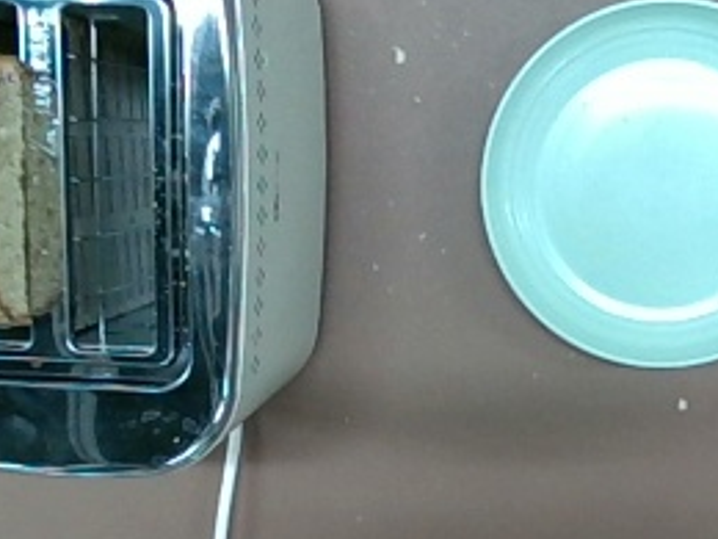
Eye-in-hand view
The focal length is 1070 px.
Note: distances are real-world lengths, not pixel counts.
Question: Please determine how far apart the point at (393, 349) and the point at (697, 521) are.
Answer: Around 20.6 cm, point to point.

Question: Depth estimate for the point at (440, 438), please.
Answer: 62.6 cm, roughly.

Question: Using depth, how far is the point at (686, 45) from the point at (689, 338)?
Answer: That's roughly 16.0 cm.

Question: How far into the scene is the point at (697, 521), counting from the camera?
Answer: Approximately 60.4 cm.

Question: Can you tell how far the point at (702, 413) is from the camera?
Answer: About 59.7 cm.

